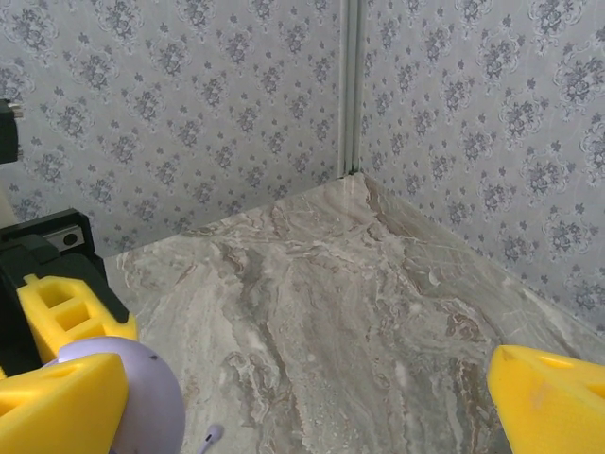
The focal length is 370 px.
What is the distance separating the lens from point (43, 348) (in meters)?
0.132

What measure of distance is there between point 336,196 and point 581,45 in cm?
46.7

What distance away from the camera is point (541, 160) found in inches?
19.68

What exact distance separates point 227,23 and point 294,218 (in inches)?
14.25

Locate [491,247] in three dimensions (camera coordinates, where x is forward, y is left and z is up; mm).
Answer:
(623, -318, -34)

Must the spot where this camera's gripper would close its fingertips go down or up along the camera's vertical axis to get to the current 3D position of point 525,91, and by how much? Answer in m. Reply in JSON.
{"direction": "up", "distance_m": 0.217}

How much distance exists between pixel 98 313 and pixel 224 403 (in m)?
0.352

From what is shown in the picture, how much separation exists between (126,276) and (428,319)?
0.488m

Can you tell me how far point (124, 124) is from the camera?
2.036 feet

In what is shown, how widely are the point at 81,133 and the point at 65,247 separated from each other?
0.518 meters

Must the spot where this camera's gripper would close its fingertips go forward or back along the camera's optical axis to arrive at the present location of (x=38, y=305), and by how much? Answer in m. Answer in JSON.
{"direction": "forward", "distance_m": 0.037}

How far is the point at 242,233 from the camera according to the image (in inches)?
27.49

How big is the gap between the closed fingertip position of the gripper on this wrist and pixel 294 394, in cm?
38.9

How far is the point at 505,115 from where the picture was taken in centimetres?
52.5

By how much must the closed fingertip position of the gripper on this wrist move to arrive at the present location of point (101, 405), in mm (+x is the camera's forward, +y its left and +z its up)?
(-9, 48, -6)

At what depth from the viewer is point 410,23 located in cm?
61.9

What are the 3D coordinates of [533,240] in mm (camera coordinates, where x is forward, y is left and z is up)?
(548, -344, -20)

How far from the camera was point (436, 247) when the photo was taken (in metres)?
0.643

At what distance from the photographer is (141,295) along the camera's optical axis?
1.914 ft

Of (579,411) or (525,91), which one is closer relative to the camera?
(579,411)

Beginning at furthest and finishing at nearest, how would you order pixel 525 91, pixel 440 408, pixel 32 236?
pixel 525 91 > pixel 440 408 > pixel 32 236

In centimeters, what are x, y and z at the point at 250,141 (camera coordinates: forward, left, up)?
(75.6, 10.8, 17.6)

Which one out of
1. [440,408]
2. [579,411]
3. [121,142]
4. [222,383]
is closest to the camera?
[579,411]

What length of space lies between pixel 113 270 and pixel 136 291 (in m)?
0.079

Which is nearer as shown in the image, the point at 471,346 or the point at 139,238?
the point at 471,346

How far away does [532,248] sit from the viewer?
554 millimetres

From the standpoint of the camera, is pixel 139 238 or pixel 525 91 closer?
pixel 525 91
